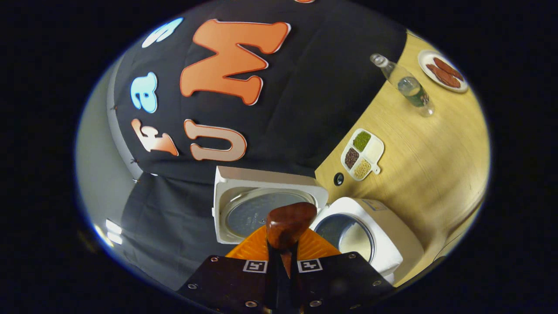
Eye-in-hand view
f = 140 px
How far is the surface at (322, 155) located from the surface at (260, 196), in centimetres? 52.3
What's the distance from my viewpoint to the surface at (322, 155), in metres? 0.671
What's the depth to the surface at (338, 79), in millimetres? 360
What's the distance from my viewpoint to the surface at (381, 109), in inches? 13.9
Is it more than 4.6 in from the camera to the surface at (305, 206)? Nope.
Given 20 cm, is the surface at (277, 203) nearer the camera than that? Nope.
